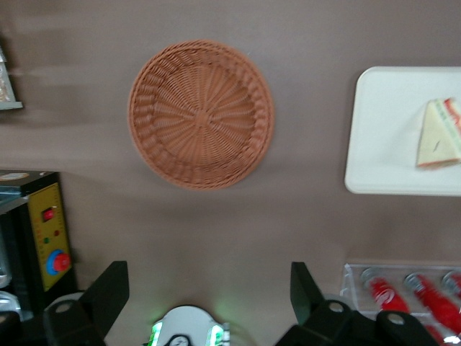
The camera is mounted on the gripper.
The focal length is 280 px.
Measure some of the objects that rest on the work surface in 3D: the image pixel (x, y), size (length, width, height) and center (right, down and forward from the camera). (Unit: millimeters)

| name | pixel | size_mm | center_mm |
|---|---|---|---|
| brown wicker basket | [201, 117] | [284, 282, 59] | [-57, -112, 583] |

